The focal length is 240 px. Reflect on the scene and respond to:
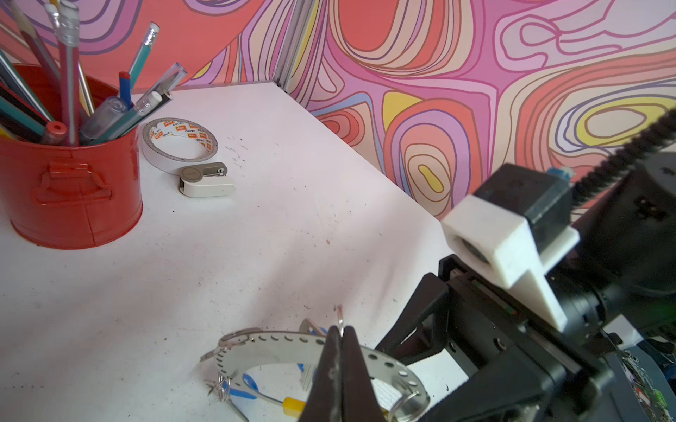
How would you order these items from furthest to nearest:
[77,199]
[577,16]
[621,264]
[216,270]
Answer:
[577,16], [216,270], [77,199], [621,264]

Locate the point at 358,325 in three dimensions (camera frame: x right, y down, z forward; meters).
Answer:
(0.025, 0.148, 0.316)

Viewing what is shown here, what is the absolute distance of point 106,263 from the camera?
227 millimetres

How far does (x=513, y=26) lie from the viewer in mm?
468

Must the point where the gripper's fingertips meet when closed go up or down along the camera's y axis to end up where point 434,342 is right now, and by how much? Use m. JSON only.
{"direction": "down", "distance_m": 0.046}

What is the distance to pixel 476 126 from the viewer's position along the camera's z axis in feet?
1.850

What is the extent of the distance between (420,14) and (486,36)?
145 mm

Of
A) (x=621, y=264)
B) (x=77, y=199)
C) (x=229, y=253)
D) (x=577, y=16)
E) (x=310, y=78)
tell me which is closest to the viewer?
(x=621, y=264)

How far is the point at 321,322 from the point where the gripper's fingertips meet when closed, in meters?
0.218

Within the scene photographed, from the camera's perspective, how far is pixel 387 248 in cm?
44.8

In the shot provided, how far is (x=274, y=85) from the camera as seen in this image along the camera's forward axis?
2.133 feet

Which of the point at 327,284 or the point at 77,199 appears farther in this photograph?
the point at 327,284

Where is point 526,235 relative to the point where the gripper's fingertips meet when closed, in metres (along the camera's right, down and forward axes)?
(0.076, -0.040, 0.002)

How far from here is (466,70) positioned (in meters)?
0.529

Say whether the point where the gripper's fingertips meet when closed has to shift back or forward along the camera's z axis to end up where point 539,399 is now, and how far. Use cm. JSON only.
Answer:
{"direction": "forward", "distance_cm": 1.8}

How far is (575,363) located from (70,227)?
366 mm

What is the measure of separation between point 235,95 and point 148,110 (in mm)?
398

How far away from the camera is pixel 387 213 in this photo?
52.3cm

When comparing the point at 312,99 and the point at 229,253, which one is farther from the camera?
the point at 312,99

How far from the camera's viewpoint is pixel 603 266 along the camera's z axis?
147 millimetres

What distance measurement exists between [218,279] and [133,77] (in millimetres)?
197

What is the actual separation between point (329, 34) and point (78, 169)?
0.627 metres

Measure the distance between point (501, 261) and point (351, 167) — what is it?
19.37 inches

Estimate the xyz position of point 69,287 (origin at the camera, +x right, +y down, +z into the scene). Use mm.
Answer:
(-233, 65, 204)

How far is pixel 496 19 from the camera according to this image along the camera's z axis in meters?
0.475

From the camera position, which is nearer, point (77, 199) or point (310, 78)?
point (77, 199)

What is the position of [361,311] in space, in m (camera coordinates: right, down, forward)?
(0.031, 0.137, 0.333)
